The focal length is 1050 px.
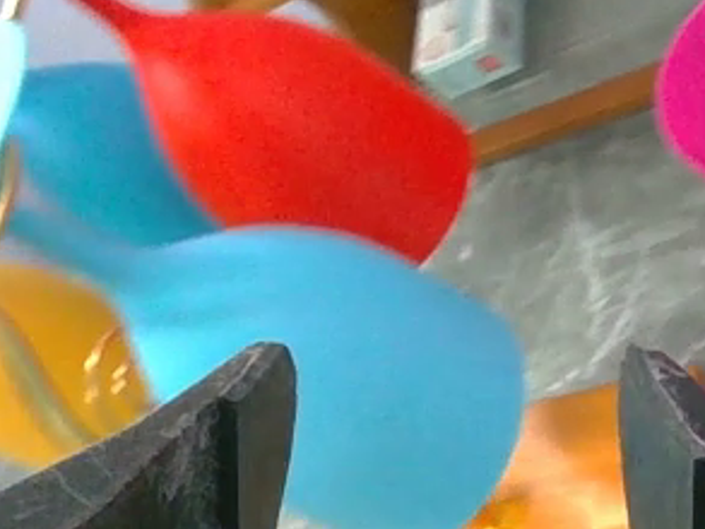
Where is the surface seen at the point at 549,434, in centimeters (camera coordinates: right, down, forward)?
(9.5, 8.1, 49.3)

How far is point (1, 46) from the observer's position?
0.759ft

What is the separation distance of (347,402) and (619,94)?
335 millimetres

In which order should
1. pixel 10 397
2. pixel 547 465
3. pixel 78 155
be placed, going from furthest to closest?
pixel 547 465 > pixel 10 397 > pixel 78 155

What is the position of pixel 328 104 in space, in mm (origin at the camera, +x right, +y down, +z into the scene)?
(-7, -52, 343)

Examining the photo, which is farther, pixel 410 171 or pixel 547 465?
pixel 547 465

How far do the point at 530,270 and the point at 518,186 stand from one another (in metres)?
0.06

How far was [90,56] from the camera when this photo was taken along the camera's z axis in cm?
92.7

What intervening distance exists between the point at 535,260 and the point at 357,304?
1.028 feet

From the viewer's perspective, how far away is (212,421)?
0.12m

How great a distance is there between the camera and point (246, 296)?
0.27 m

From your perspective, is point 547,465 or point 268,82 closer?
point 268,82

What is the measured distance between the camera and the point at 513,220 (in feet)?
1.96

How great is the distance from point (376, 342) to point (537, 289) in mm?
303

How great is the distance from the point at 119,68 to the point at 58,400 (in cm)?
13.9

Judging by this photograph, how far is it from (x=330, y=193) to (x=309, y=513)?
10.5 centimetres

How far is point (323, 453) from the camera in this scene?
27.6cm

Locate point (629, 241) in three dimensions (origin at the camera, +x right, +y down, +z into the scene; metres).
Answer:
(0.145, -0.012, 0.531)

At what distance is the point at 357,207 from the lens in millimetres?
348

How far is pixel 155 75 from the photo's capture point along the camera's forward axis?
0.33m

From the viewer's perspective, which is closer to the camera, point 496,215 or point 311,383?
point 311,383

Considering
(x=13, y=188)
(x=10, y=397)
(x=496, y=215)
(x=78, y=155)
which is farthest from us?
(x=496, y=215)

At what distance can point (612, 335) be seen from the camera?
0.51m
